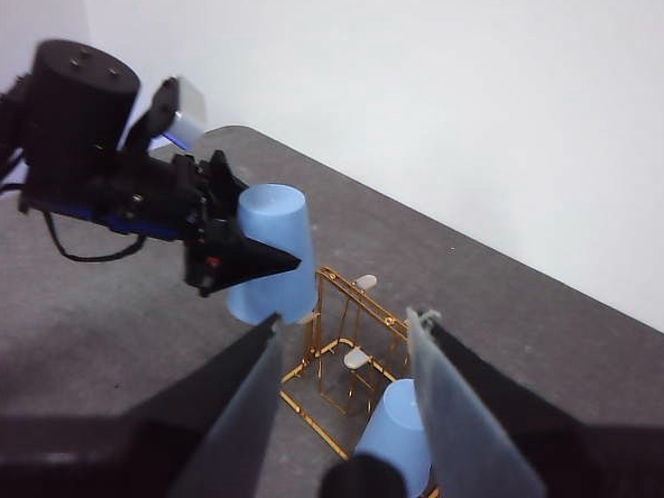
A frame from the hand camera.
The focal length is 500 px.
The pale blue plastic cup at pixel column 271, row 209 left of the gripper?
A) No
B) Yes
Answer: B)
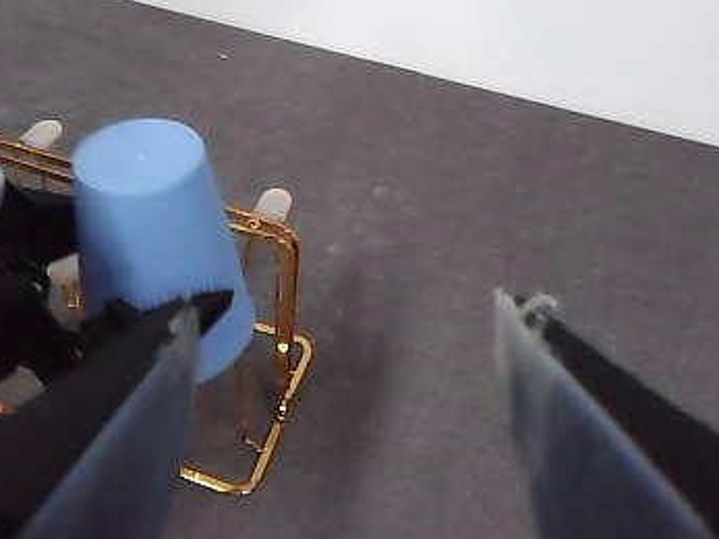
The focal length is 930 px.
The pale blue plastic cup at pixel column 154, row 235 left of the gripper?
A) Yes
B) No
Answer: A)
